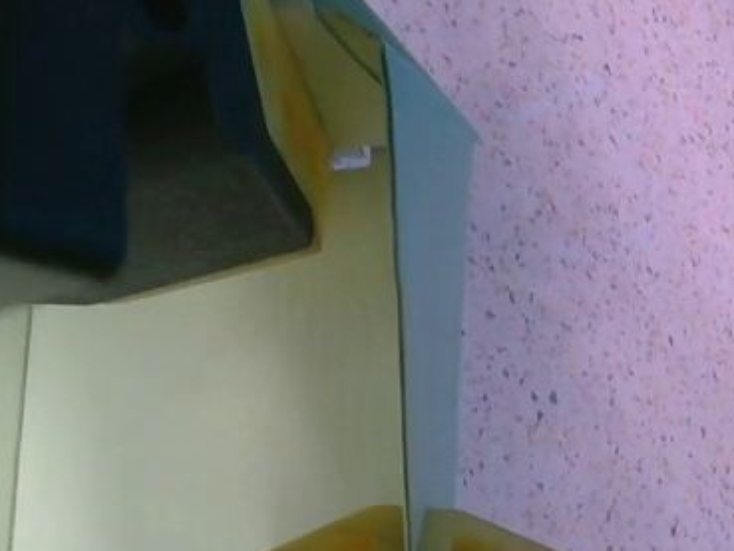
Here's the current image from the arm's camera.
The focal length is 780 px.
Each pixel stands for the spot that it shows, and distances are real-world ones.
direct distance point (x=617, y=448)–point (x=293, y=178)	22.8 cm.
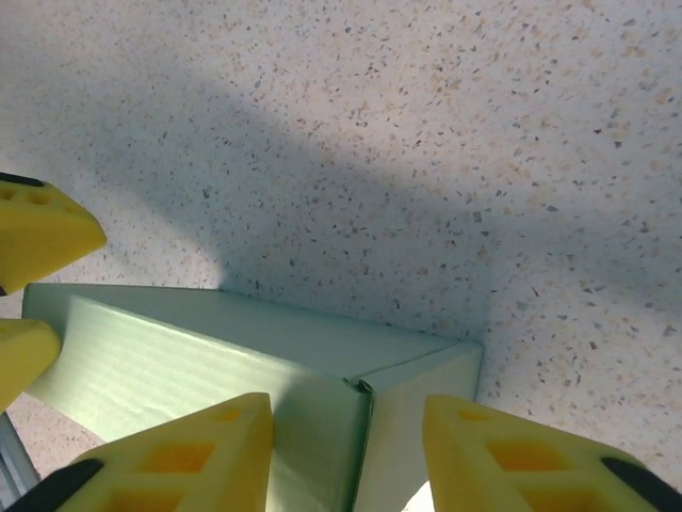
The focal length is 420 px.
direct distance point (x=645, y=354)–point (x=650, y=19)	11.9 cm.
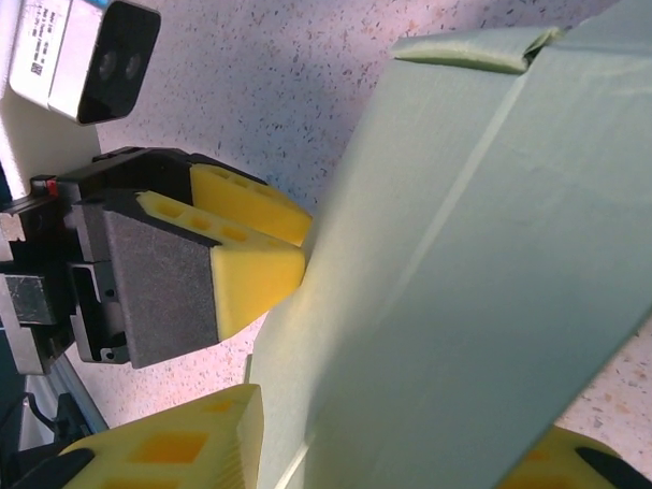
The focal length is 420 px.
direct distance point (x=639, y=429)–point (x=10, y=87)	22.6 cm.
